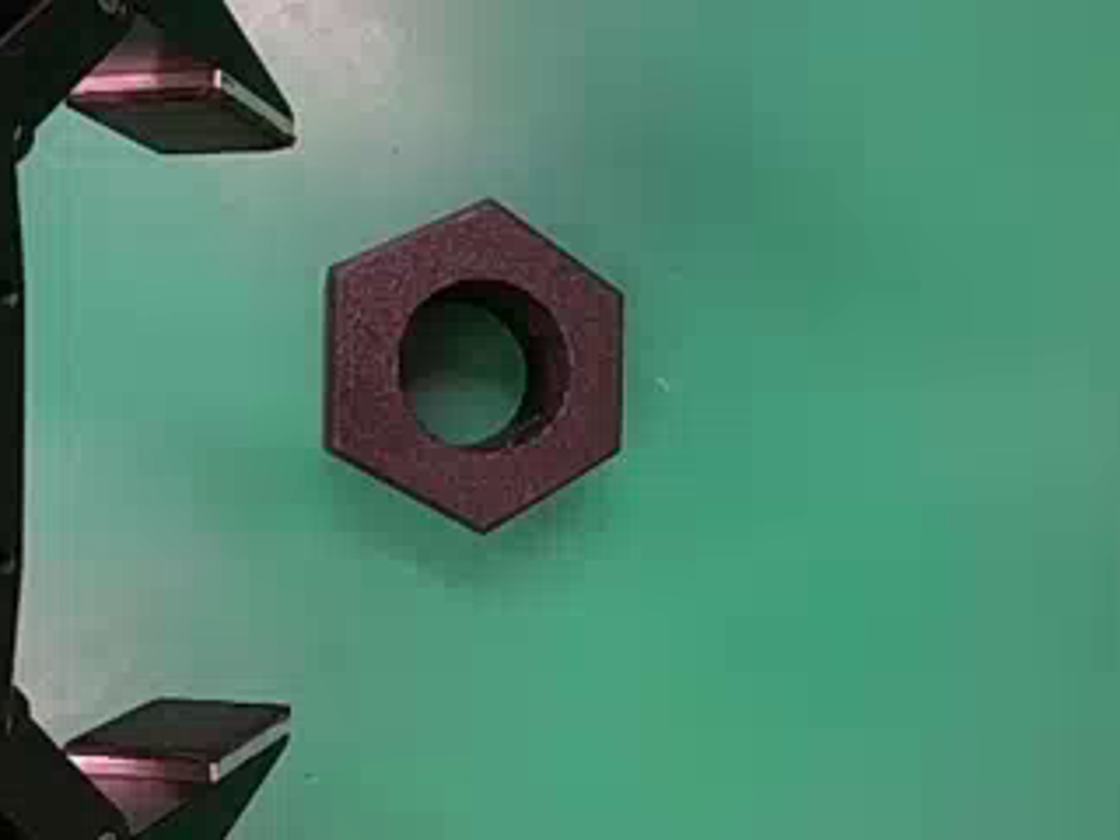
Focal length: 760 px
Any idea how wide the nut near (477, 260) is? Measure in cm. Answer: 8.4
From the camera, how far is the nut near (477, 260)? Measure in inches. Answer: 8.6
